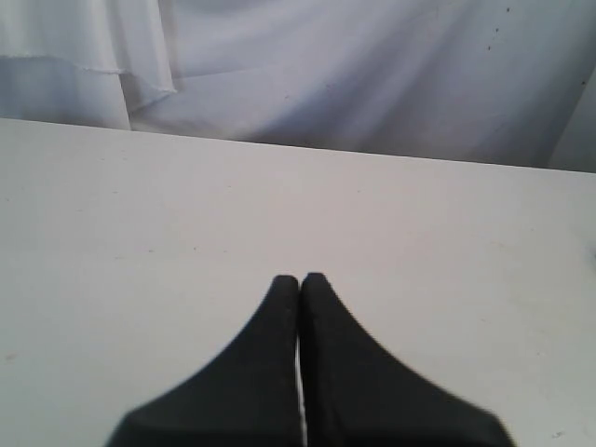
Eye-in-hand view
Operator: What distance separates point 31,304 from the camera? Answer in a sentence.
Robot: Point 31,304 is at a depth of 14.9in.
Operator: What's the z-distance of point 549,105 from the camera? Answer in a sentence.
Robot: The camera sees point 549,105 at a depth of 33.7in.
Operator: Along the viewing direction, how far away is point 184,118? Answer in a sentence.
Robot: The range from the camera to point 184,118 is 34.5in.
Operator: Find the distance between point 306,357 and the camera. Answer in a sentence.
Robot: Looking through the camera, point 306,357 is about 3.9in away.
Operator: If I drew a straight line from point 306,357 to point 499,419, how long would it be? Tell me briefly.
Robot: Straight-line distance, point 306,357 to point 499,419: 11.0in.
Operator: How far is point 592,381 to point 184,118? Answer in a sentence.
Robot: Measured point to point, point 592,381 and point 184,118 are 29.4in apart.
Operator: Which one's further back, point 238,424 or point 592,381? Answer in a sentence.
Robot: Out of point 238,424 and point 592,381, the one further from the camera is point 592,381.
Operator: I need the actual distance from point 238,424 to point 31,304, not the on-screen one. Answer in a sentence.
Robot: The straight-line distance between point 238,424 and point 31,304 is 15.3in.
